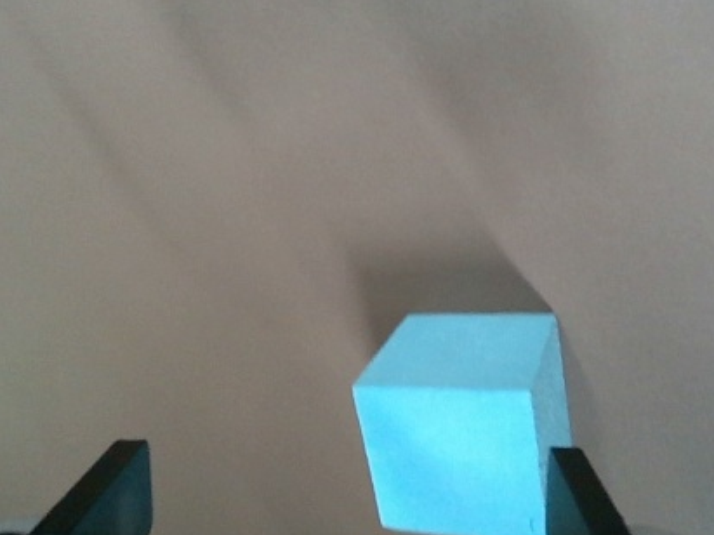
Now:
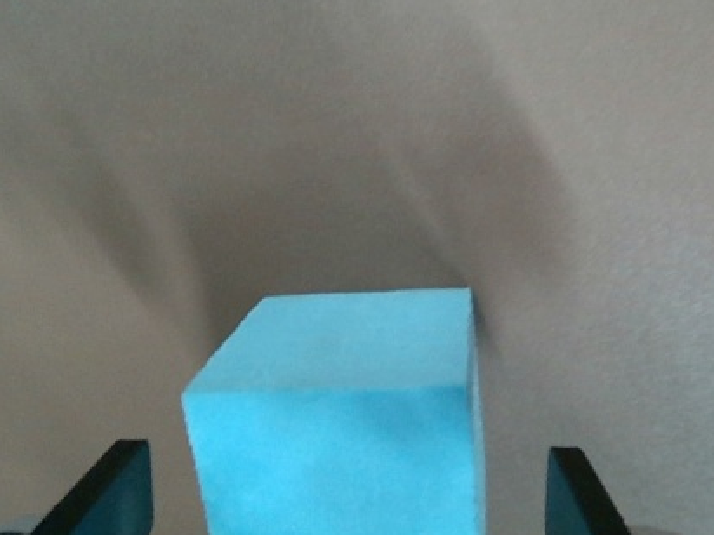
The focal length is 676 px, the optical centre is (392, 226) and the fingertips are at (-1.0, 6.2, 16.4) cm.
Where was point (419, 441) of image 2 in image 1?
[501, 426]
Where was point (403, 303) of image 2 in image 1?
[503, 324]
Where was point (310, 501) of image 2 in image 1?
[433, 460]
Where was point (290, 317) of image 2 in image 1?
[424, 332]
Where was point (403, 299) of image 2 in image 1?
[503, 321]
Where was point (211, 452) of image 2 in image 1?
[371, 424]
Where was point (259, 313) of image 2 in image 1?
[404, 328]
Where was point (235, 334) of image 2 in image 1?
[387, 344]
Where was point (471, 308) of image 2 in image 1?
[552, 330]
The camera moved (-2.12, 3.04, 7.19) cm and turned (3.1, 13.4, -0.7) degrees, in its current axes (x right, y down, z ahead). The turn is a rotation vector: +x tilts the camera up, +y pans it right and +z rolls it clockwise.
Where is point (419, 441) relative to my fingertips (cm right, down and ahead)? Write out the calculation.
In image 1: (501, 426)
Lens distortion: small
Corrected for the turn = (501, 426) rotated by (-3.1, -13.4, 0.7) degrees = (340, 465)
Shift in x = 340 - 419 = -79 px
Pixels from centre = 340 - 392 = -52 px
Depth = (focal length * move right - pixels from centre * move ahead) / shift = (676 * (-2.12) - (-52) * 7.19) / (-79) = (-1433.12 - (-373.88)) / (-79) = -1059.24 / (-79) = 13.4 cm
Right of the camera = (x - centre x) * depth / focal length = (419 - 392) * 13.4 / 676 = 0.5 cm
Down from the camera = (y - centre y) * depth / focal length = (441 - 226) * 13.4 / 676 = 4.3 cm
From the fingertips = (right, down, depth) - fingertips = (0.5, 4.3, 13.4) - (-1.0, 6.2, 16.4) = (1.5, -1.9, -3.0) cm
Between the fingers? no
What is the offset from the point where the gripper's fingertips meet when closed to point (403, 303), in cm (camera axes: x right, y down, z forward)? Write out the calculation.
In image 1: (503, 324)
Lens distortion: small
Corrected for the turn = (503, 324) rotated by (-3.1, -13.4, 0.7) degrees = (343, 361)
Shift in x = 343 - 403 = -60 px
Pixels from centre = 343 - 392 = -49 px
Depth = (focal length * move right - pixels from centre * move ahead) / shift = (676 * (-2.12) - (-49) * 7.19) / (-60) = (-1433.12 - (-352.31)) / (-60) = -1080.81 / (-60) = 18.0 cm
Right of the camera = (x - centre x) * depth / focal length = (403 - 392) * 18.0 / 676 = 0.3 cm
Down from the camera = (y - centre y) * depth / focal length = (303 - 226) * 18.0 / 676 = 2.1 cm
From the fingertips = (right, down, depth) - fingertips = (0.3, 2.1, 18.0) - (-1.0, 6.2, 16.4) = (1.3, -4.1, 1.6) cm
Between the fingers? no
